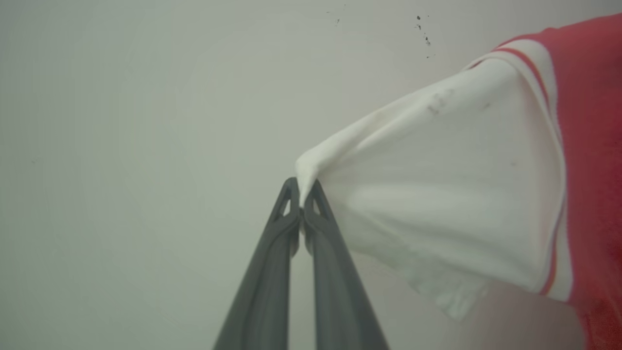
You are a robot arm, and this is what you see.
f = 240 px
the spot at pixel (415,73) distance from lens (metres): 0.308
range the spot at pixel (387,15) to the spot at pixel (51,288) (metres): 0.558
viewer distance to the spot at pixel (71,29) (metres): 0.293
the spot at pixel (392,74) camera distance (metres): 0.314
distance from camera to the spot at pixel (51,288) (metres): 0.274
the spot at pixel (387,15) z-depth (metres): 0.310
